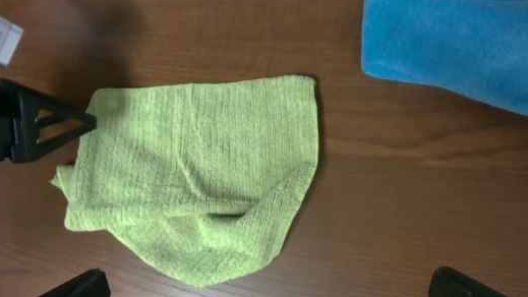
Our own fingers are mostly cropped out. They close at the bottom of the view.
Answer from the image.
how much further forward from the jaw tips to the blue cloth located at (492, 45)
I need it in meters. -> Along the gripper's pointing direction, the blue cloth located at (492, 45) lies ahead of the fingertips by 0.230m.
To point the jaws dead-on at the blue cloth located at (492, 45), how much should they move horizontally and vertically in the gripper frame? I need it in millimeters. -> The alignment correction needed for the blue cloth located at (492, 45) in gripper coordinates is 194mm right and 54mm up.
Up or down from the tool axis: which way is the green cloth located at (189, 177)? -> To aim directly at the green cloth located at (189, 177), the end effector must shift, in its own frame, down.
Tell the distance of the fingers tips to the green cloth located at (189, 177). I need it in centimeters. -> The straight-line distance between the gripper tips and the green cloth located at (189, 177) is 29.2cm.
